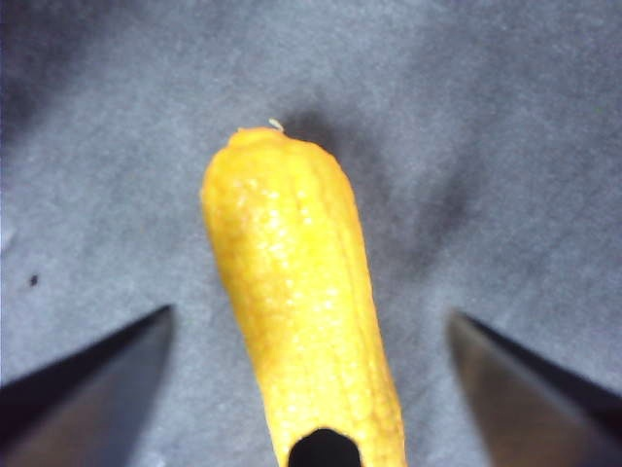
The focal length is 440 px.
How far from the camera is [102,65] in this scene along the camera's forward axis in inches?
5.69

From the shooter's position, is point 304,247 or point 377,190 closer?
point 304,247

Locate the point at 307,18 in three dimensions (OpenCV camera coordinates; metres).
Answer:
(-0.004, -0.069, 0.143)

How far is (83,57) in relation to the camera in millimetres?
144

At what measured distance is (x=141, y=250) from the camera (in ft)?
0.497

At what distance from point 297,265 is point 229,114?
64 mm

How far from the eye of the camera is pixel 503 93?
0.145 metres

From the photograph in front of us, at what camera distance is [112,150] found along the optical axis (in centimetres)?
14.8

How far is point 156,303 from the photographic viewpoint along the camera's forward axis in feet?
0.504

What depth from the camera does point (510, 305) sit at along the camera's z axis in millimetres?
153

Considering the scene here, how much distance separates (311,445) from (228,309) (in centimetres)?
6.7

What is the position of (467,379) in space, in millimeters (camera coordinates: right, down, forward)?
(40, 40, 119)

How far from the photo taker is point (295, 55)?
5.67 inches

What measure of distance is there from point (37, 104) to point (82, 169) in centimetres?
2.6

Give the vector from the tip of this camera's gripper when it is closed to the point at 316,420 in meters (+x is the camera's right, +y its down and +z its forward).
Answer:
(-0.001, 0.024, -0.017)

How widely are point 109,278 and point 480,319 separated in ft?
0.427

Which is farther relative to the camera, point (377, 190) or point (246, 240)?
point (377, 190)

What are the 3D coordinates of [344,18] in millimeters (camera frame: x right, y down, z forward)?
(8, -69, 143)

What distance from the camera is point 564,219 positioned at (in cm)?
15.0

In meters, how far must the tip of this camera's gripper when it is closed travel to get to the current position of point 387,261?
0.034

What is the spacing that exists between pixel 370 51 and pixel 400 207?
0.172 feet

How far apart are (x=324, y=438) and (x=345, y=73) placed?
0.109 metres

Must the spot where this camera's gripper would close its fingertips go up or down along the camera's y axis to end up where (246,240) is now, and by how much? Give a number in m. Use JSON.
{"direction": "up", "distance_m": 0.024}

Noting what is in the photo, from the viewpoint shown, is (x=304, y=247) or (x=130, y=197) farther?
(x=130, y=197)

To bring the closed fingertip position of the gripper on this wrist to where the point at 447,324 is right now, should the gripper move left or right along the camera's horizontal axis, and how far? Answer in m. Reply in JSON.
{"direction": "right", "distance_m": 0.039}
